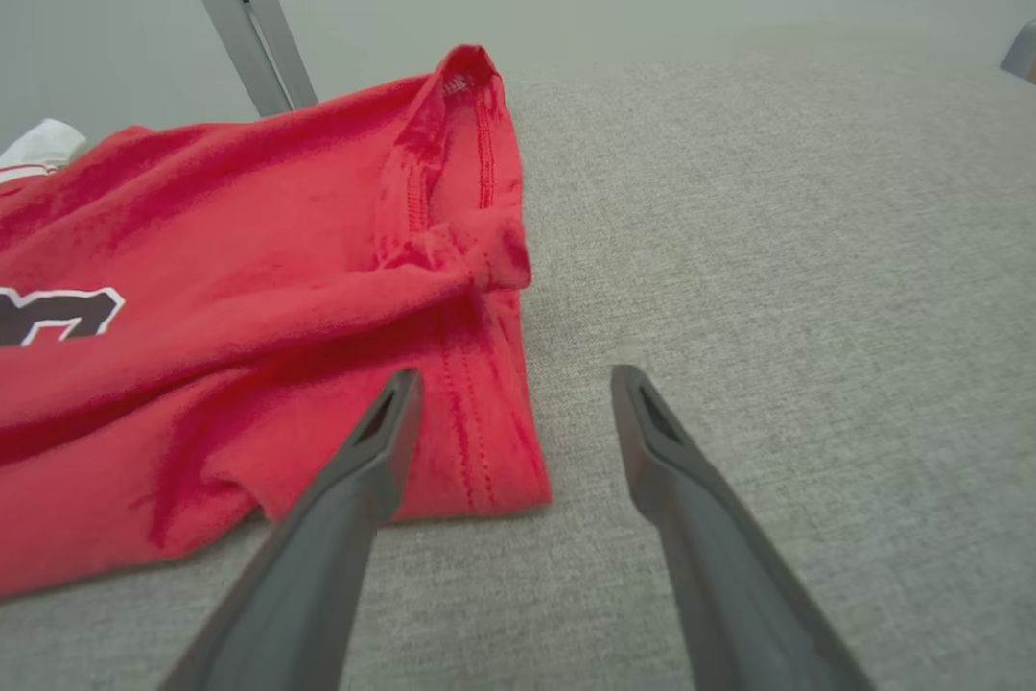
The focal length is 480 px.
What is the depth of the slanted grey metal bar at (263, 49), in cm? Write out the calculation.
Actual span: about 7.6 cm
Opposite edges: (232, 64), (292, 36)
Span in the image = sqrt((292 - 232)^2 + (64 - 36)^2) = 66 px
Depth = focal length * actual span / span in the image = 480 * 7.6 / 66 = 55.3 cm
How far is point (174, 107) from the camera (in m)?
0.55
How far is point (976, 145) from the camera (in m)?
0.19
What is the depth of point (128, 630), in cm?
10.4
